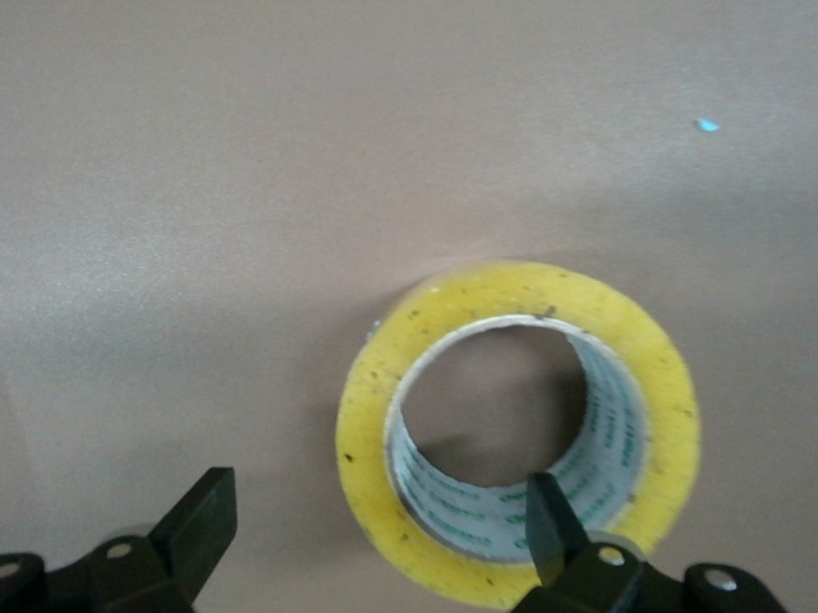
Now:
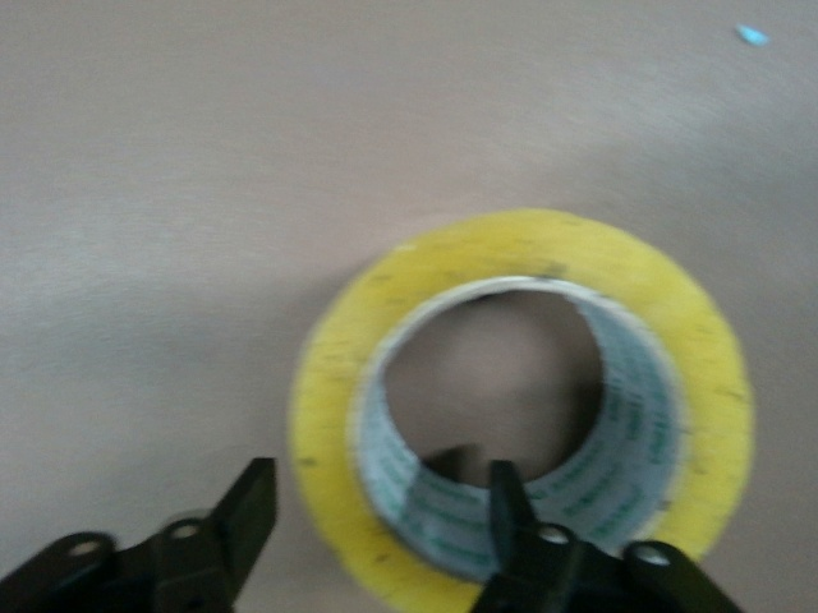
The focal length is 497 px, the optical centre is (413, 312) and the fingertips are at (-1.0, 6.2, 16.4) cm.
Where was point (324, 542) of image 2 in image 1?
[361, 522]
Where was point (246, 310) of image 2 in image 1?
[286, 332]
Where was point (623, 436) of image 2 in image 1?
[600, 444]
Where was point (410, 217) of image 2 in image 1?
[430, 259]
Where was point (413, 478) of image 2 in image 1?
[424, 473]
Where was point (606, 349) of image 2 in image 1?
[588, 371]
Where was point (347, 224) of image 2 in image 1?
[376, 263]
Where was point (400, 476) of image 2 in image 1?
[416, 472]
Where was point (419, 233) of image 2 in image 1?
[441, 275]
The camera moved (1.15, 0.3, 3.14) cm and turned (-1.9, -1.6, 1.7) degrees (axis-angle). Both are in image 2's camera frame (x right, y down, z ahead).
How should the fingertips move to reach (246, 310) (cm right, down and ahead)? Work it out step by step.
Same point in image 1: (286, 332)
Lens distortion: small
With the camera's turn undone = (286, 332) rotated by (1.9, 1.6, -1.7) degrees = (301, 319)
Parallax in x = 301 − 246 = 55 px
Pixels from centre = 301 − 413 = -112 px
Depth = (focal length × move right − pixels from centre × move ahead) / parallax = (497 × 1.15 − (-112) × 3.14) / 55 = (571.55 − (-351.68)) / 55 = 923.23 / 55 = 16.8 cm
Right of the camera = (x − centre x) × depth / focal length = (246 − 413) × 16.8 / 497 = -5.6 cm
Down from the camera = (y − centre y) × depth / focal length = (310 − 312) × 16.8 / 497 = -0.1 cm
Offset = (right, down, depth) − fingertips = (-5.6, -0.1, 16.8) − (-1.0, 6.2, 16.4) = (-4.6, -6.3, 0.4) cm
Between the fingers? no
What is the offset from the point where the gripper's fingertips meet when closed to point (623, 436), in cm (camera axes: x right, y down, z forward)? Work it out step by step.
Same point in image 1: (600, 444)
Lens distortion: small
With the camera's turn undone = (600, 444) rotated by (1.9, 1.6, -1.7) degrees = (618, 422)
Parallax in y = 422 − 436 = -14 px
Pixels from centre = 422 − 312 = 110 px
Depth = (focal length × move down − pixels from centre × move ahead) / parallax = (497 × 0.3 − 110 × 3.14) / (-14) = (149.1 − 345.4) / (-14) = -196.3 / (-14) = 14.0 cm
Right of the camera = (x − centre x) × depth / focal length = (623 − 413) × 14.0 / 497 = 5.9 cm
Down from the camera = (y − centre y) × depth / focal length = (436 − 312) × 14.0 / 497 = 3.5 cm
Offset = (right, down, depth) − fingertips = (5.9, 3.5, 14.0) − (-1.0, 6.2, 16.4) = (6.9, -2.7, -2.4) cm
Between the fingers? no
